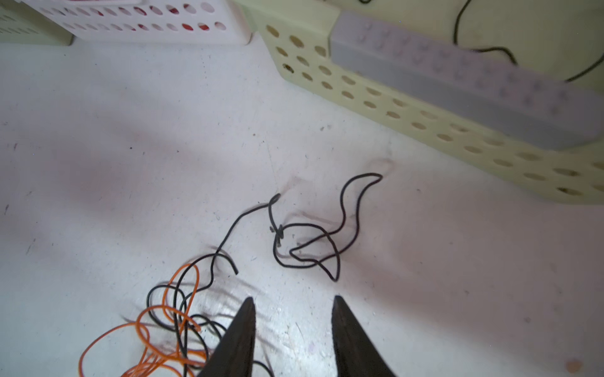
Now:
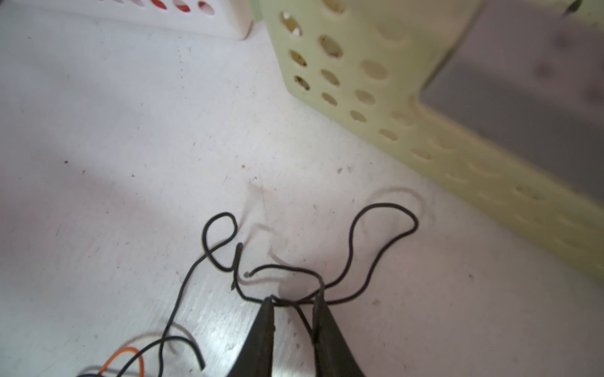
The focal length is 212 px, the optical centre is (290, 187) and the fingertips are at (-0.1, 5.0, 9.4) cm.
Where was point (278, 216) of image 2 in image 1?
[281, 166]
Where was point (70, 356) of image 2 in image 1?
[147, 276]
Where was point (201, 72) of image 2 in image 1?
[219, 72]
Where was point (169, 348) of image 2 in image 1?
[216, 267]
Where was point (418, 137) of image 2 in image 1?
[362, 91]
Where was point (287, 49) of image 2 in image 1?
[274, 46]
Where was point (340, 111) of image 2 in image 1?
[315, 84]
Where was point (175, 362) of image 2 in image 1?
[220, 274]
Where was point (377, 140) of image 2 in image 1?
[344, 101]
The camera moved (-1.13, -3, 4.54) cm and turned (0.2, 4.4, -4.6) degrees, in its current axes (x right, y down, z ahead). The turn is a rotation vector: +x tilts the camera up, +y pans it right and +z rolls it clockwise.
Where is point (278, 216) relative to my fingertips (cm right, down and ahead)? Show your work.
Match in image 1: (281, 166)
Lens distortion: small
With the camera's turn undone = (281, 166) rotated by (-0.2, -4.4, 4.6) degrees = (266, 165)
Shift in y = 165 - 216 = -51 px
Pixels from centre = 165 - 187 = -22 px
Depth = (focal length · move down - pixels from centre · move ahead) / shift = (212 · (-3) - (-22) · 4.54) / (-51) = (-636 - (-99.88)) / (-51) = -536.12 / (-51) = 10.5 cm
Right of the camera = (x - centre x) · depth / focal length = (278 - 290) · 10.5 / 212 = -0.6 cm
Down from the camera = (y - centre y) · depth / focal length = (216 - 187) · 10.5 / 212 = 1.4 cm
From the fingertips = (right, down, depth) - fingertips = (-0.6, 1.4, 10.5) - (-0.1, 5.0, 9.4) = (-0.5, -3.6, 1.1) cm
Between the fingers? no
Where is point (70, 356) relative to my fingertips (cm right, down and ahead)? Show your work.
Match in image 1: (147, 276)
Lens distortion: small
With the camera's turn undone = (147, 276) rotated by (-0.2, -4.4, 4.6) degrees = (114, 269)
Shift in y = 269 - 356 = -87 px
Pixels from centre = 269 - 187 = 82 px
Depth = (focal length · move down - pixels from centre · move ahead) / shift = (212 · (-3) - 82 · 4.54) / (-87) = (-636 - 372.28) / (-87) = -1008.28 / (-87) = 11.6 cm
Right of the camera ≈ -12.1 cm
Down from the camera ≈ 8.7 cm
From the fingertips = (right, down, depth) - fingertips = (-12.1, 8.7, 11.6) - (-0.1, 5.0, 9.4) = (-12.0, 3.7, 2.2) cm
Between the fingers? no
